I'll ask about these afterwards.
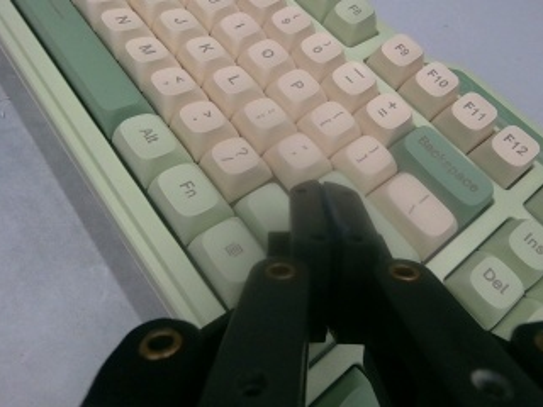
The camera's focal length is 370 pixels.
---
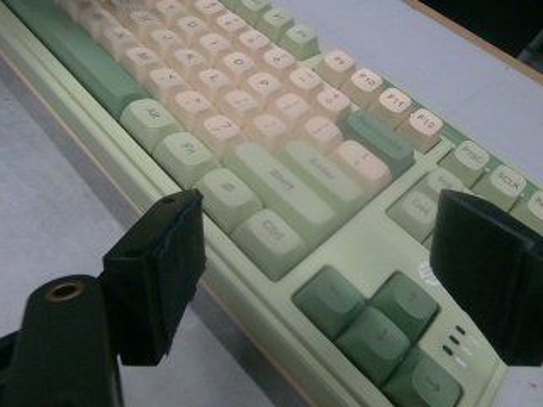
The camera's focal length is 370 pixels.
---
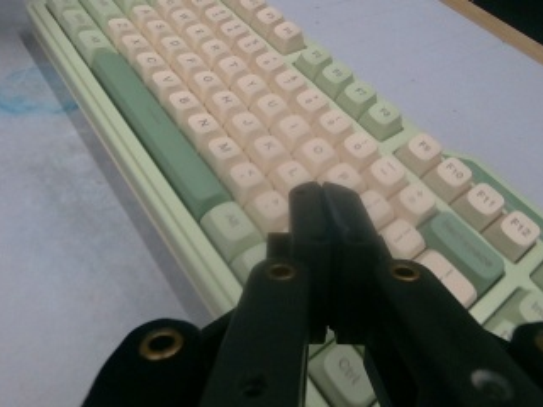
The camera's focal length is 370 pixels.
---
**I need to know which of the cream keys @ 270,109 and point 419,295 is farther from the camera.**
cream keys @ 270,109

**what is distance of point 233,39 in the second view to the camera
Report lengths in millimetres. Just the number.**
199

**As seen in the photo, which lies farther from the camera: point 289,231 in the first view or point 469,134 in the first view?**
point 469,134 in the first view

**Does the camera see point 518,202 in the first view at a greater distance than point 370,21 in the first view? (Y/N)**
N

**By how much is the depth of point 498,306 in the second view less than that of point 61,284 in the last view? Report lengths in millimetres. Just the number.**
82

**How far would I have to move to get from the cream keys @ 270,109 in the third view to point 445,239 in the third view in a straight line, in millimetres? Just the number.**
106

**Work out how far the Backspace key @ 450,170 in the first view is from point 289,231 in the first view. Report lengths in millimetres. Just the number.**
67

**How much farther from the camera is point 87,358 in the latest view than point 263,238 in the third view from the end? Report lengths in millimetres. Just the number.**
36

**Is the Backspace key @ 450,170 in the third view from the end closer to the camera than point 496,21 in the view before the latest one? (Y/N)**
Y

